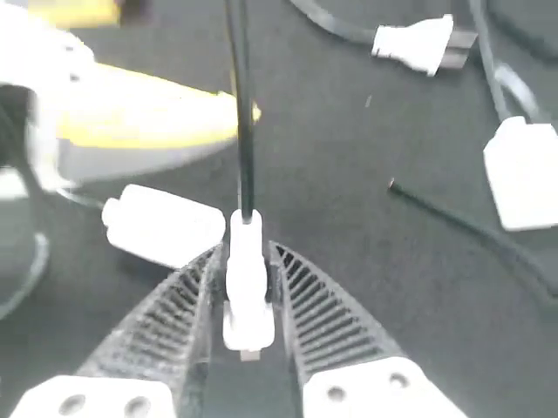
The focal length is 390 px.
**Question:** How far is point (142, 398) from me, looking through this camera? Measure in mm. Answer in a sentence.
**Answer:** From the viewpoint of this photo, point (142, 398) is 73 mm away.

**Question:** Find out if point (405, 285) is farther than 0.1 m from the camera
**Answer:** yes

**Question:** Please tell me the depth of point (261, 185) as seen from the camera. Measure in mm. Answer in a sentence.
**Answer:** Relative to the camera, point (261, 185) sits at a depth of 211 mm.

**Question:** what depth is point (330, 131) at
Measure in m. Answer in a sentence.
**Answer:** In this image, the depth of point (330, 131) is roughly 0.221 m.

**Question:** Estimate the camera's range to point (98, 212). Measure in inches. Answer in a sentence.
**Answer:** The estimated depth of point (98, 212) from the camera is 8.0 in.

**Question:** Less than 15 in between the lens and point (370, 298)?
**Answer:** yes

